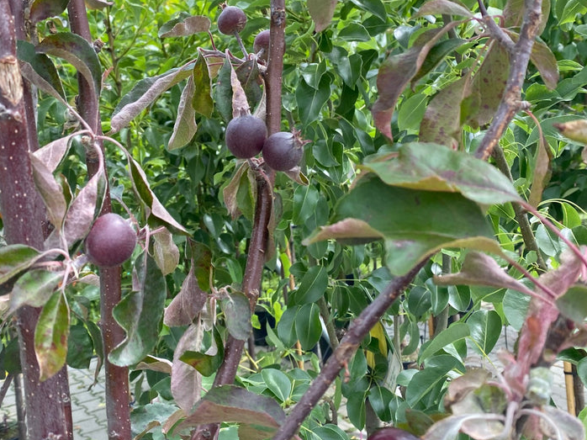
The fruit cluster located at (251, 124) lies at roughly 45.1 centimetres from the camera.
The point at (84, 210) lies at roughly 36.8 centimetres from the camera.
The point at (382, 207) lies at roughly 32.4 centimetres from the camera.
